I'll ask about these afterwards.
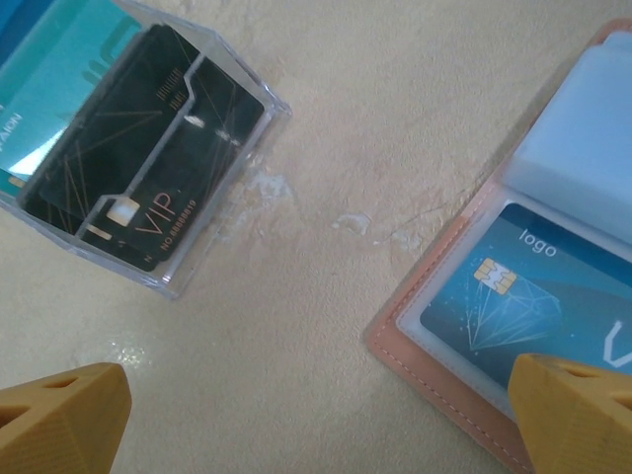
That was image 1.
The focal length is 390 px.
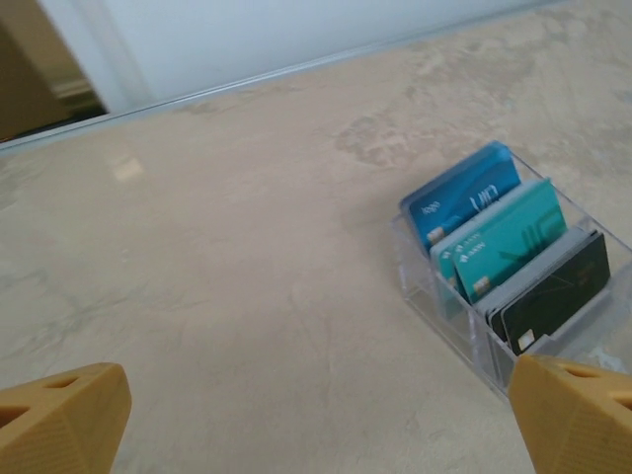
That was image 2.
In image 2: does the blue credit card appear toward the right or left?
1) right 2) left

1) right

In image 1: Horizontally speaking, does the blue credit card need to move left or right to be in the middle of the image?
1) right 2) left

2) left

